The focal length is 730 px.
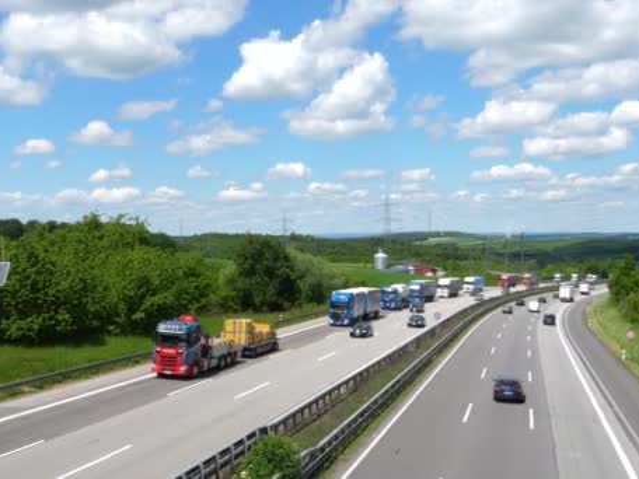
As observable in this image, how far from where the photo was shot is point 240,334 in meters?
42.0

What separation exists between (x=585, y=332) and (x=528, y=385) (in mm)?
35642

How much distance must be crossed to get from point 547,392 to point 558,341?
2765 cm

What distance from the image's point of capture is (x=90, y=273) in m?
46.1

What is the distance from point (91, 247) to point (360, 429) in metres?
44.5

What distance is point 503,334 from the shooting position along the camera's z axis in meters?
63.1

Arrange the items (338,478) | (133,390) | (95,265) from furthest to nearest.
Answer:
1. (95,265)
2. (133,390)
3. (338,478)

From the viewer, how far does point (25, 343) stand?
130ft

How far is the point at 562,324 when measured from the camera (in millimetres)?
75938

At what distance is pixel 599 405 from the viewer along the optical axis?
96.2 feet

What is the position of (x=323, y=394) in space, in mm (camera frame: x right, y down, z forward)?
(121, 5450, 25534)

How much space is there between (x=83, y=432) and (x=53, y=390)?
8.98 m

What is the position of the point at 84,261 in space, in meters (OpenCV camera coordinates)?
(-17.71, 1.64, 54.55)

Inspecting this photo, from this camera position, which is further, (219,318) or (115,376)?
(219,318)

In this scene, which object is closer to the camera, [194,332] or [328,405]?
[328,405]

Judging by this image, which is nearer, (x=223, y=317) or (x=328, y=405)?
(x=328, y=405)

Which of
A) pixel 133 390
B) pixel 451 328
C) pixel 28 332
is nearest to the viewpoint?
pixel 133 390

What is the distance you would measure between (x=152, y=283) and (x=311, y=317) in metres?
26.9

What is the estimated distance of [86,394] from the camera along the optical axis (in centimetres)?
2946

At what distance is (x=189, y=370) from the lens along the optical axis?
111 feet

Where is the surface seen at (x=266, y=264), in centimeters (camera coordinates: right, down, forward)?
(-571, 266, 7864)

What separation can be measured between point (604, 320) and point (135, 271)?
52.6 m

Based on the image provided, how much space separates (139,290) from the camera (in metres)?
49.2
